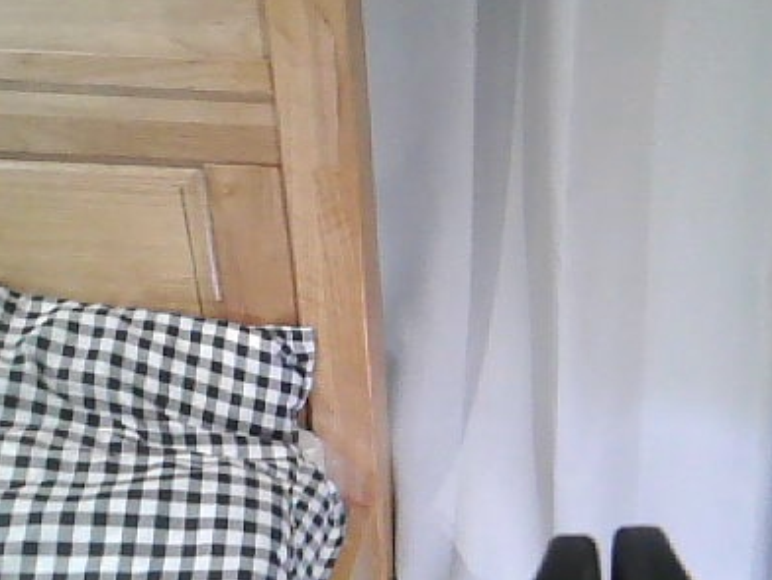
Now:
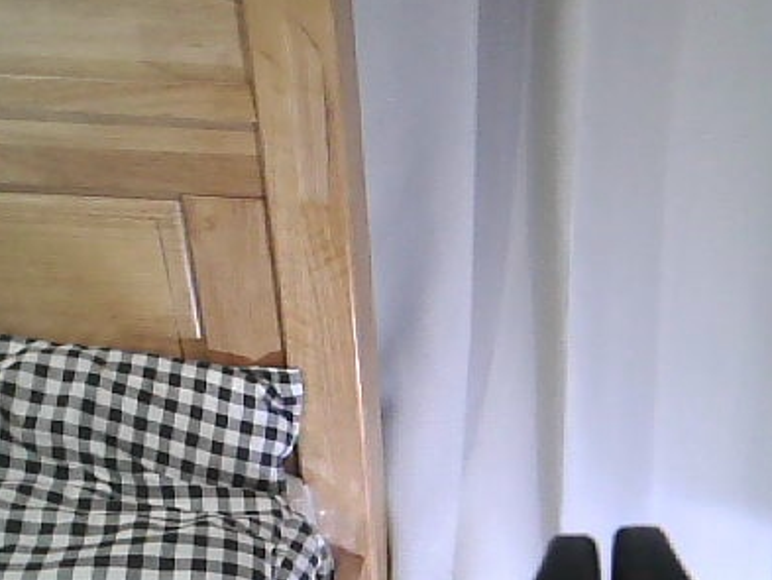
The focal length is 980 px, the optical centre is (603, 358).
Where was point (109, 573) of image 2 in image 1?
[141, 505]
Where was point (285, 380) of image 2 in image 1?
[298, 338]
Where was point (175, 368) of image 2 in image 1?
[196, 326]
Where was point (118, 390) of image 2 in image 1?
[144, 345]
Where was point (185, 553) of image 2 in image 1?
[210, 489]
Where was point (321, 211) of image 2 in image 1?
[332, 177]
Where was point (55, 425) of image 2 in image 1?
[87, 377]
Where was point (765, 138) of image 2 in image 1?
[743, 112]
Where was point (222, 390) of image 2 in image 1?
[240, 346]
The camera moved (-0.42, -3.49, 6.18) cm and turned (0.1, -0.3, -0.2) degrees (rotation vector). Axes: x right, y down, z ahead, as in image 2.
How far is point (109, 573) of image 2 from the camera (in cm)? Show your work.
Same point in image 1: (141, 505)
Lens distortion: small
With the camera's turn undone = (141, 505) rotated by (-0.1, 0.3, 0.2) degrees = (147, 505)
Shift in y = 505 - 573 = -68 px
Pixels from centre = 505 - 358 = 147 px
Depth = (focal length * move down - pixels from centre * move ahead) / shift = (980 * (-3.49) - 147 * 6.18) / (-68) = (-3420.2 - 908.46) / (-68) = -4328.66 / (-68) = 63.7 cm
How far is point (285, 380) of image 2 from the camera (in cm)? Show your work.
Same point in image 1: (298, 338)
Lens distortion: small
With the camera's turn undone = (298, 338) rotated by (-0.1, 0.3, 0.2) degrees = (304, 339)
Shift in y = 339 - 380 = -41 px
Pixels from centre = 339 - 358 = -19 px
Depth = (focal length * move down - pixels from centre * move ahead) / shift = (980 * (-3.49) - (-19) * 6.18) / (-41) = (-3420.2 - (-117.42)) / (-41) = -3302.78 / (-41) = 80.6 cm
